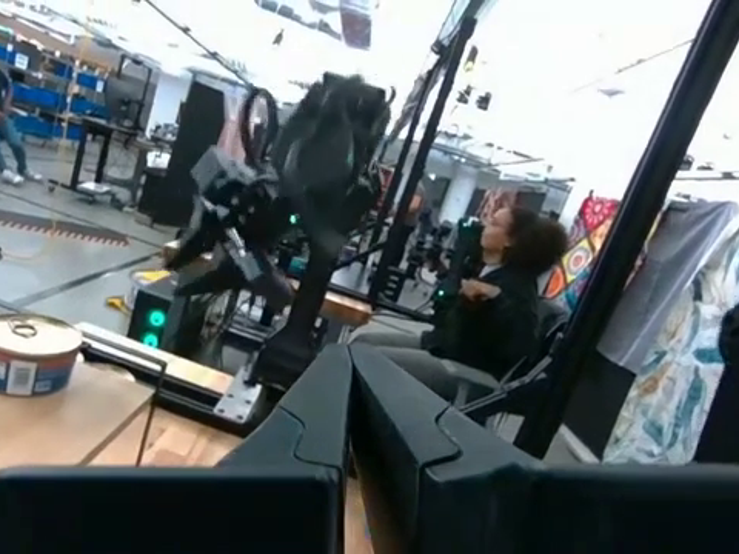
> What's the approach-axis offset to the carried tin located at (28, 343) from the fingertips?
about 297 millimeters
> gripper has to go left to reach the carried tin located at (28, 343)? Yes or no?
yes
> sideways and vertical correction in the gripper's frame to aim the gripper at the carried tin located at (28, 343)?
258 millimeters left and 147 millimeters down
